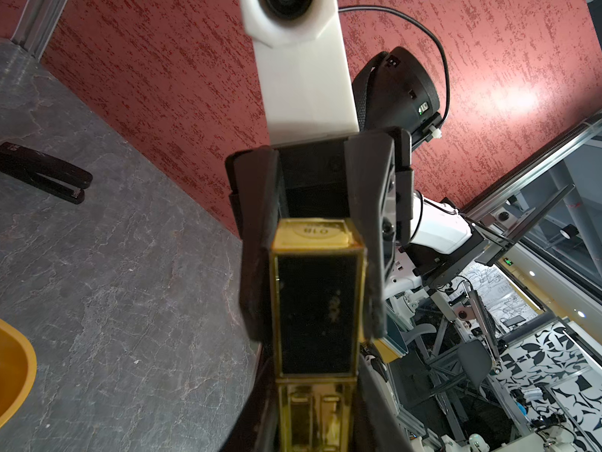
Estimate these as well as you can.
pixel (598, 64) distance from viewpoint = 56.1 cm
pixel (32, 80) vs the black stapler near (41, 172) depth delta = 12.9 cm
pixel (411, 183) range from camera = 14.1 cm
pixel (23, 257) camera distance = 34.1 cm
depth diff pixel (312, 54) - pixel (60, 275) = -24.5 cm
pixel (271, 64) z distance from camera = 11.6 cm
